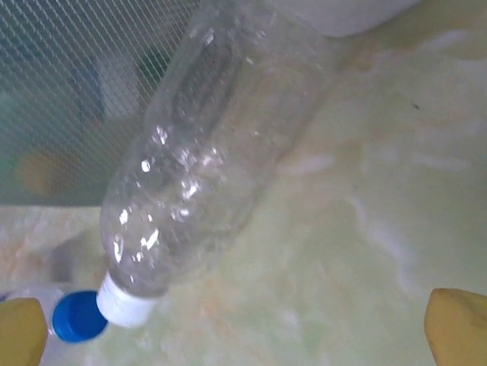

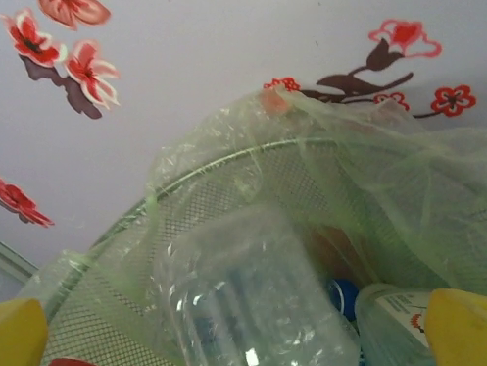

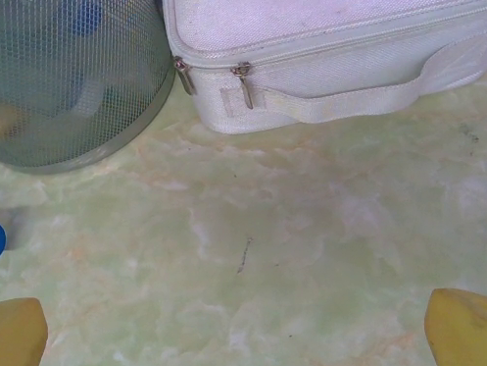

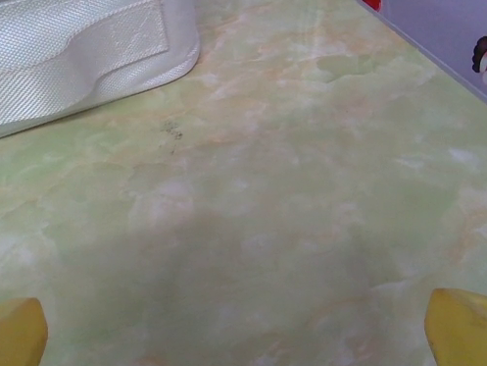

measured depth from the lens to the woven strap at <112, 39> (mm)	206
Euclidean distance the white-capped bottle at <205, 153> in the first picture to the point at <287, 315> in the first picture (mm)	83
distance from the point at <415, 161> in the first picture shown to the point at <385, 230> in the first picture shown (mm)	28
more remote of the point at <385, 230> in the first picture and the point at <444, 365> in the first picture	point at <385, 230> in the first picture
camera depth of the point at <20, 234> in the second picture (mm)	587
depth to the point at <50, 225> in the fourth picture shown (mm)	187
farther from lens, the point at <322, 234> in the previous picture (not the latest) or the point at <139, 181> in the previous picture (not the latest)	point at <139, 181> in the previous picture (not the latest)
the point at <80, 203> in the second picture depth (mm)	444
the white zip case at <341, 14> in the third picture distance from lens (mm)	243
